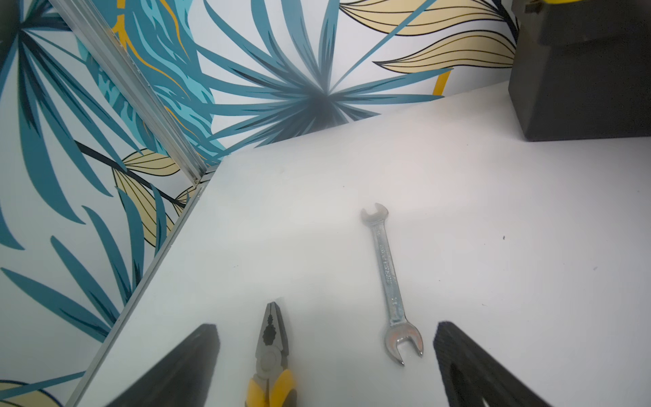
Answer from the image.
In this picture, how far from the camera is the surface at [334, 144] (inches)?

Somewhere near 15.7 in.

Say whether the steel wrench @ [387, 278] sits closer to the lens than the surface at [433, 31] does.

yes

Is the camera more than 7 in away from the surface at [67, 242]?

yes

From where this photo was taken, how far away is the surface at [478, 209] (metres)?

Maybe 0.231 m.

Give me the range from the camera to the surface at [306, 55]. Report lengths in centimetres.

Around 38.3 cm.

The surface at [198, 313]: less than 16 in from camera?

yes

